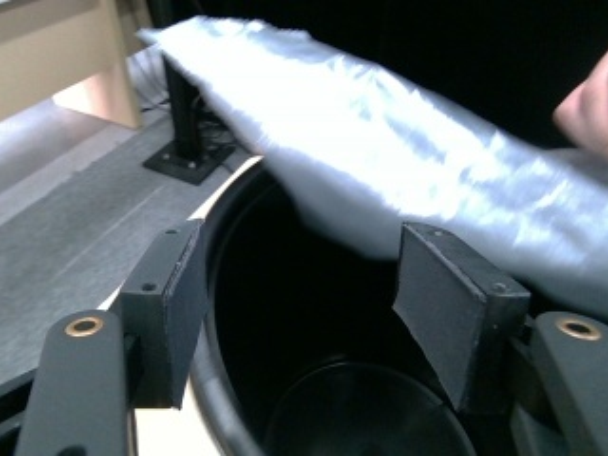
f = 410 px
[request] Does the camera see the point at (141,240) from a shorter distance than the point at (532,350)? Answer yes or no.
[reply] No
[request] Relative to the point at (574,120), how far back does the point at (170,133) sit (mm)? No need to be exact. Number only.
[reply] 1737
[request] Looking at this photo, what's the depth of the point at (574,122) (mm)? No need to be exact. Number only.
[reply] 199
